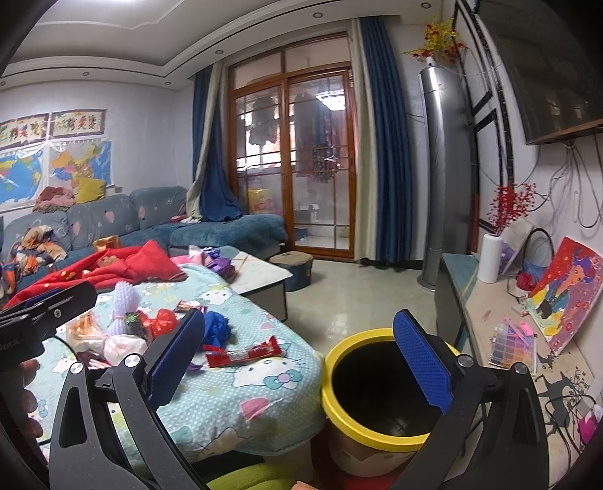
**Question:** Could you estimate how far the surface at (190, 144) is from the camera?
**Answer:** 294.4 centimeters.

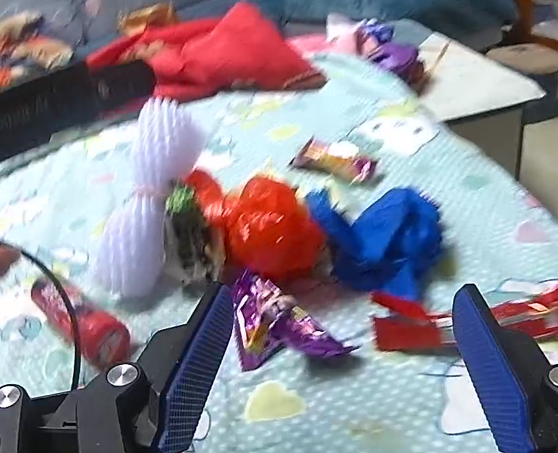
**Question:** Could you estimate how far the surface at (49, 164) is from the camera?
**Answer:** 54.2 centimeters.

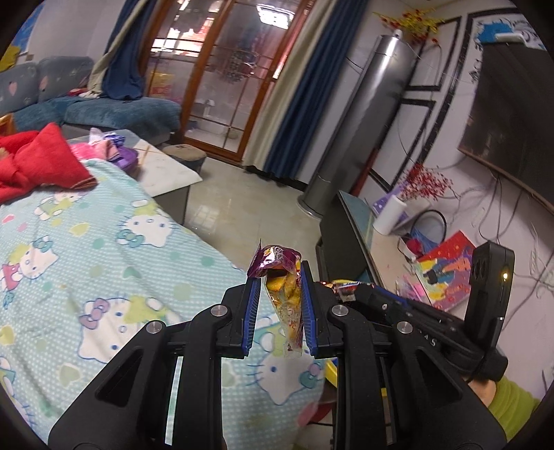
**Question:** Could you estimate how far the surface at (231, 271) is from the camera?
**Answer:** 29.1 centimeters.

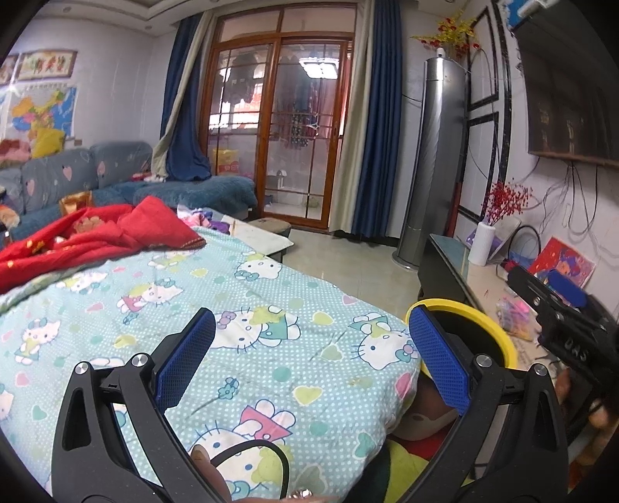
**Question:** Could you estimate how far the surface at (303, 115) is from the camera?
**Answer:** 225.9 centimeters.

